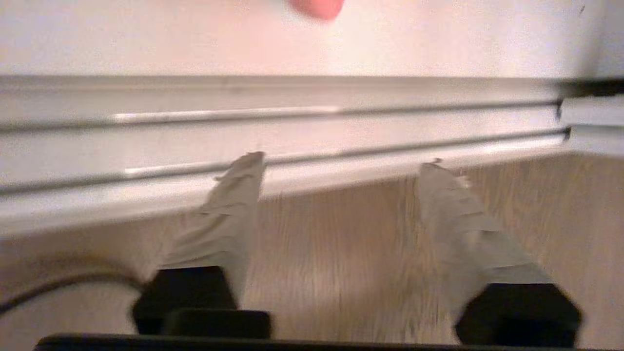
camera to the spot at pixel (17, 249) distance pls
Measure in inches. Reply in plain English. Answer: The depth of the spot at pixel (17, 249) is 11.7 in.
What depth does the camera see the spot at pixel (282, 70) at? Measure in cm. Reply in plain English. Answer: In this image, the depth of the spot at pixel (282, 70) is roughly 29.8 cm.
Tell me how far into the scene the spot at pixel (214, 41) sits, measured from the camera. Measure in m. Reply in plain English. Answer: The range from the camera to the spot at pixel (214, 41) is 0.269 m.
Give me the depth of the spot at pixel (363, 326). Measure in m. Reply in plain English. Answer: The spot at pixel (363, 326) appears at a camera distance of 0.493 m.
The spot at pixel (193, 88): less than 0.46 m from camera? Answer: yes
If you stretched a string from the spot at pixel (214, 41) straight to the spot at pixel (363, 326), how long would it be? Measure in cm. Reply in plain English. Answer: The distance separating the spot at pixel (214, 41) and the spot at pixel (363, 326) is roughly 44.5 cm.
